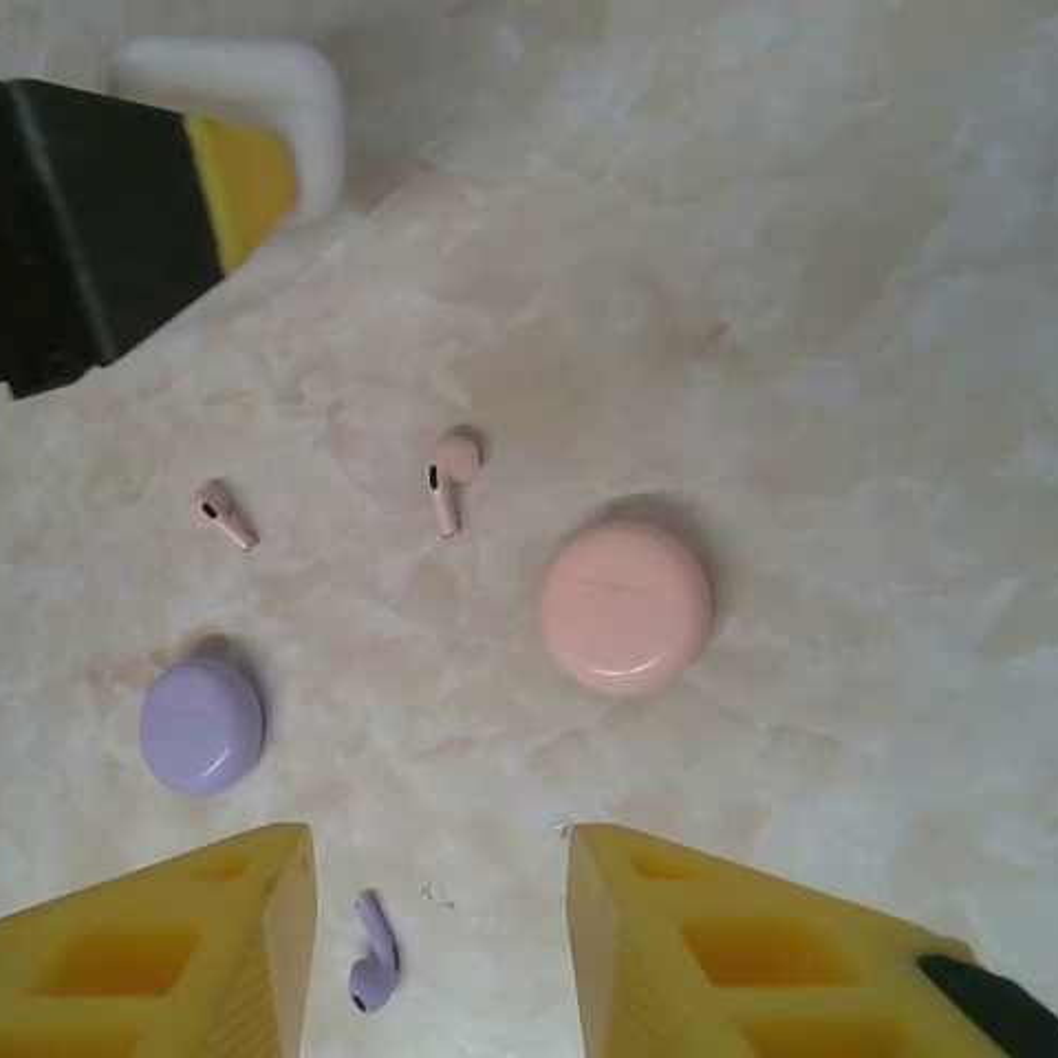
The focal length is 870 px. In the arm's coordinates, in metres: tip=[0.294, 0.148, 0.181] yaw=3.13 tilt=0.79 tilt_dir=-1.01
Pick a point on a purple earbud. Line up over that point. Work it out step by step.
Purple earbud: pixel (371, 964)
Going straight down, the gripper lands at: (728, 765)
Error right in the picture ≈ -0.113 m
Error up in the picture ≈ -0.064 m
Picture right, in the arm's axes = (cos(yaw), sin(yaw)) = (cos(3.13), sin(3.13)) = (-1.000, 0.012)
Picture up, in the arm's axes = (-sin(yaw), cos(yaw)) = (-0.012, -1.000)
Move = error right · picture right + error up · picture up = -0.113 · (-1.000, 0.012) + (-0.064) · (-0.012, -1.000) = (0.114, 0.063) m
Goal = tip + move = (0.294, 0.148) + (0.114, 0.063) = (0.408, 0.211) m
Length of the move = √(0.114² + 0.063²) = 0.130 m
Already lined up (within 0.02 m)? 0.130 ≥ 0.02, so no
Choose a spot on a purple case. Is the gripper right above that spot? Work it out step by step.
Purple case: pixel (203, 724)
Going straight down, the gripper lands at: (728, 765)
Error right in the picture ≈ -0.172 m
Error up in the picture ≈ 0.011 m
Picture right, in the arm's axes = (cos(yaw), sin(yaw)) = (cos(3.13), sin(3.13)) = (-1.000, 0.012)
Picture up, in the arm's axes = (-sin(yaw), cos(yaw)) = (-0.012, -1.000)
Move = error right · picture right + error up · picture up = -0.172 · (-1.000, 0.012) + 0.011 · (-0.012, -1.000) = (0.172, -0.013) m
Goal = tip + move = (0.294, 0.148) + (0.172, -0.013) = (0.466, 0.135) m
Length of the move = √(0.172² + (-0.013)²) = 0.172 m
Lined up (within 0.02 m)? 0.172 ≥ 0.02, so no
